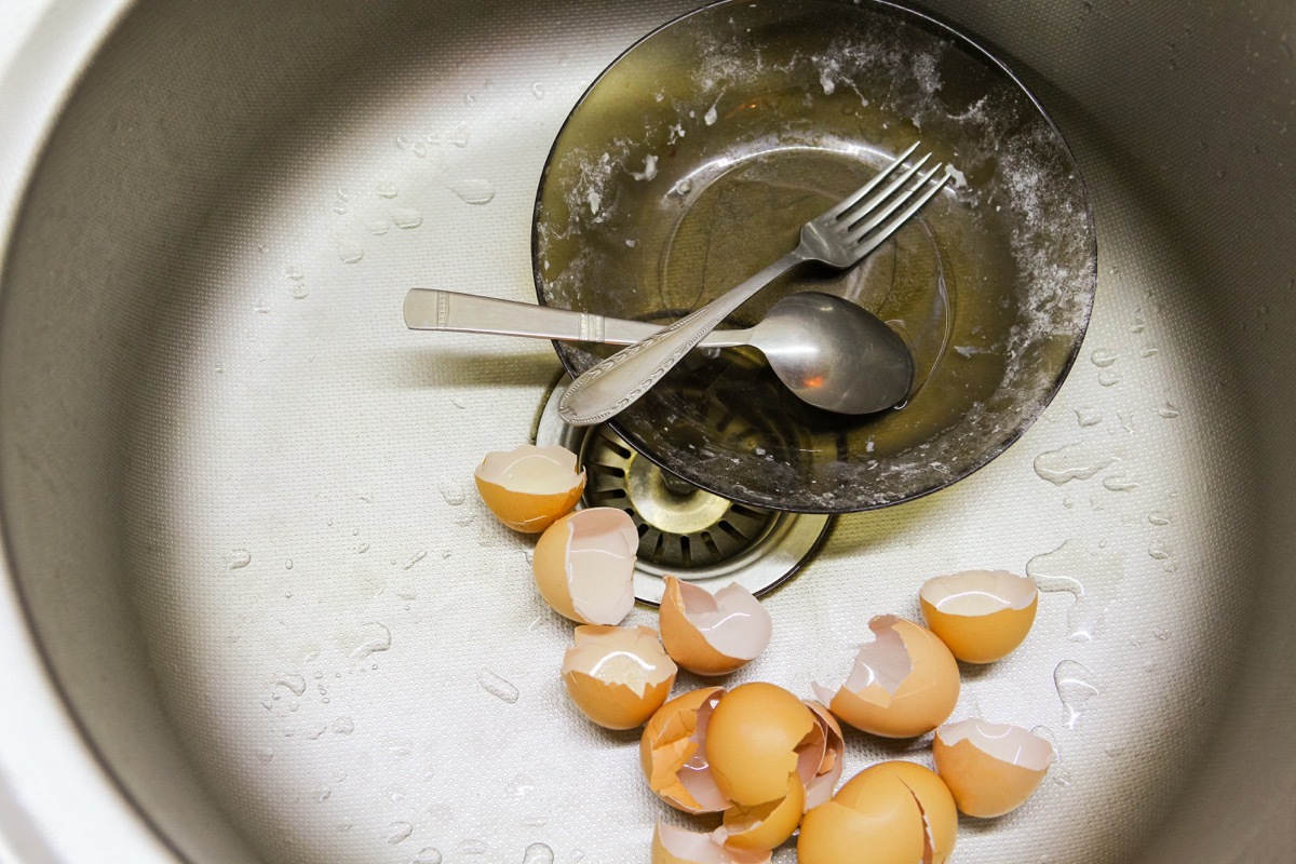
Need depth of the spoon @ (785, 338) from the camera. Answer in mm. Reply in plain English.
In this image, the depth of the spoon @ (785, 338) is roughly 409 millimetres.

I want to know how far the spoon handle @ (531, 322) is from the camera. Answer in mm. Reply in plain English.
The range from the camera to the spoon handle @ (531, 322) is 393 millimetres.

distance camera the drain strainer @ (682, 515)
Answer in mm. Reply in plain English.
The distance from the camera to the drain strainer @ (682, 515) is 433 millimetres.

Distance from the spoon @ (785, 338) to the spoon handle @ (531, 322) in mm? Reply in plain English.
The spoon @ (785, 338) lies at a distance from the spoon handle @ (531, 322) of about 93 millimetres.

Could you estimate how far the fork handle @ (657, 352) is from the camera in mm? Reply in plain English.
The fork handle @ (657, 352) has a depth from the camera of 378 millimetres.

How far from the camera would you say the broken egg shell piece @ (896, 682) is in mm? Reply in plain English.
The broken egg shell piece @ (896, 682) appears at a camera distance of 369 millimetres.

Can you tell how far the spot at pixel (576, 219) is from the camera in mm? Reply in plain English.
Seen from the camera, the spot at pixel (576, 219) lies at a depth of 424 millimetres.

Estimate how far the fork handle @ (657, 352) lies from the broken egg shell piece @ (896, 682) in the physical scene. Answer in mm. Reply in plain English.
In the real scene, the broken egg shell piece @ (896, 682) and the fork handle @ (657, 352) are separated by 136 millimetres, point to point.

